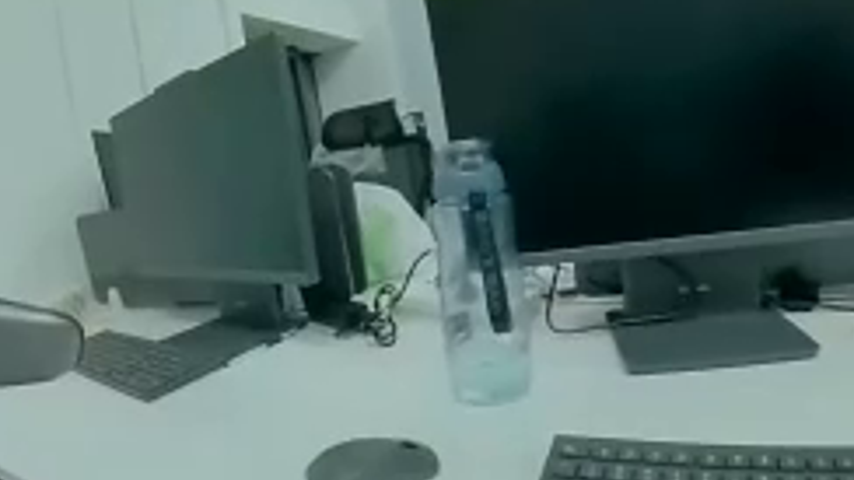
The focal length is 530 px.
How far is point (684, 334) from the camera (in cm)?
55.2
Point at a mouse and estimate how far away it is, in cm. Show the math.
Pixel: (372, 474)
Endpoints: (306, 474), (435, 474)
Apparent size = 435 - 306 = 129 px
Real size ≈ 10.6 cm
Distance = focal length × real size / apparent size = 530 × 10.6 / 129 = 43.6 cm
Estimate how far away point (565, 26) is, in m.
0.51
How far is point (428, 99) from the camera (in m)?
3.08
